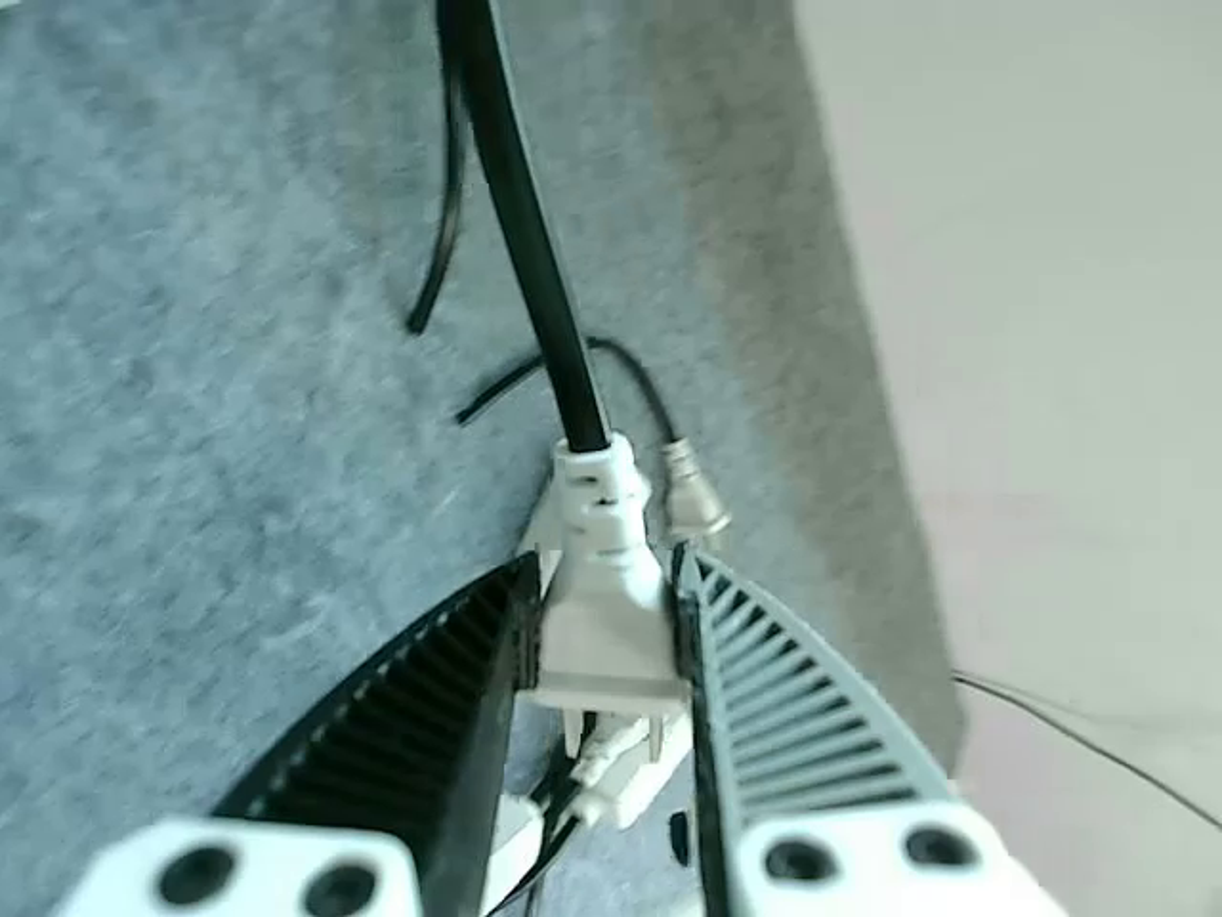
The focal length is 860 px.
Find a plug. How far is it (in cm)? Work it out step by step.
Position in the image: (697, 514)
Opposite edges: (662, 455), (709, 538)
Size in the image = √((709 - 662)² + (538 - 455)²) = 95 px
Physical size ≈ 4.2 cm
Depth = focal length · physical size / size in the image = 860 · 4.2 / 95 = 38.0 cm
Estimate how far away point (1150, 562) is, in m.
0.481
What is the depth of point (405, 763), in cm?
8.9
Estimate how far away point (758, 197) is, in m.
0.389
